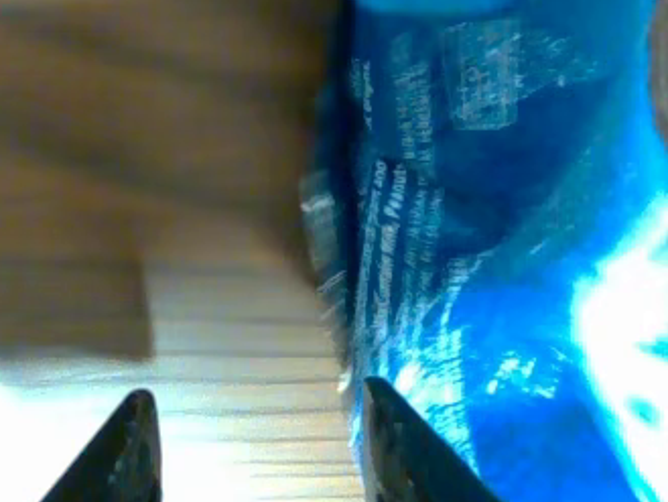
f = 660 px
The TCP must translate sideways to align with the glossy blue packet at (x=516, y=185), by 4 centimeters to the right.
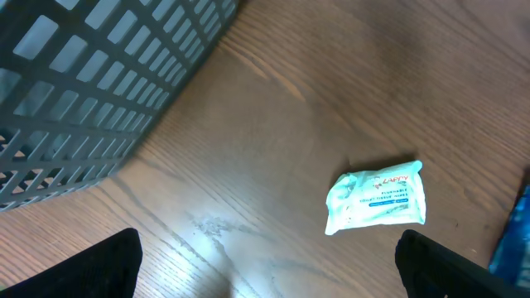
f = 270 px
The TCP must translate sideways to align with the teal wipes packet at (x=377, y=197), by 14 centimeters to the right.
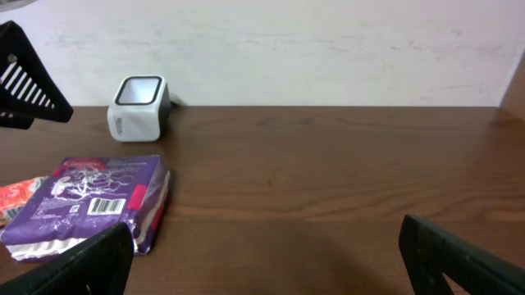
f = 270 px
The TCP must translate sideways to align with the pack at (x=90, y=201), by 17 centimeters to the left.
